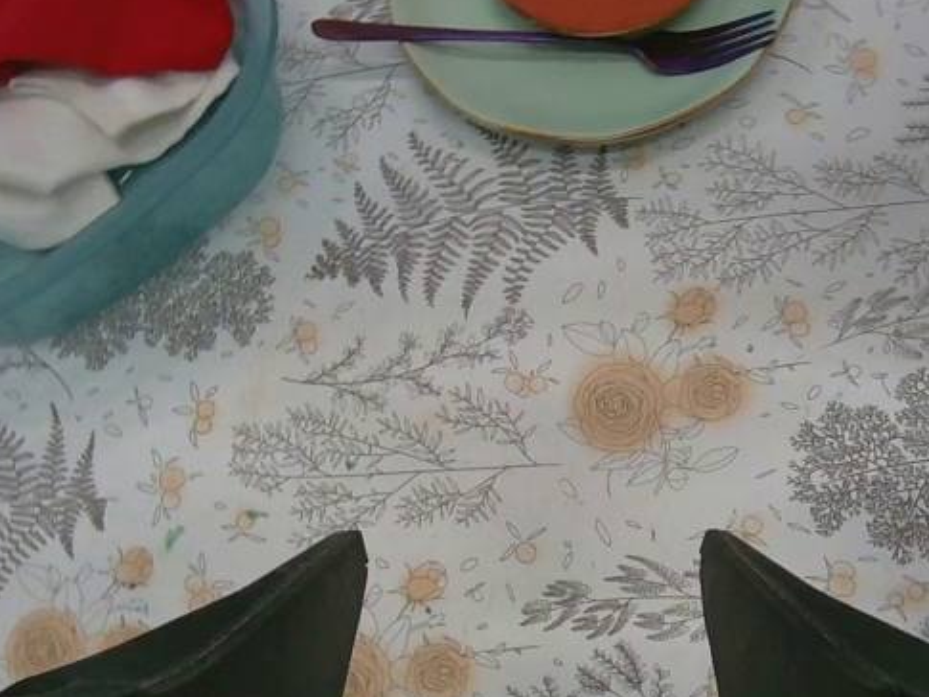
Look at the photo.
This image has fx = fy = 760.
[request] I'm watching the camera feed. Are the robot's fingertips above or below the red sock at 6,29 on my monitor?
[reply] The robot's fingertips appear below the red sock at 6,29 in the photo.
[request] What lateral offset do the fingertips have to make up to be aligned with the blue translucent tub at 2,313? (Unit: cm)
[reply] 21 cm to the left or so.
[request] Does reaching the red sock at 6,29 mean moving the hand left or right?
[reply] I'm going with left.
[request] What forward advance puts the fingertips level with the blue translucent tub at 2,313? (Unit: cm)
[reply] 15 cm from the fingertips.
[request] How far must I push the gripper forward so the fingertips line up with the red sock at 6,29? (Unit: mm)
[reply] Looks like 299 mm.
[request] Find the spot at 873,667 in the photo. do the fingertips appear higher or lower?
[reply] In the photo, the fingertips appear higher than the spot at 873,667.
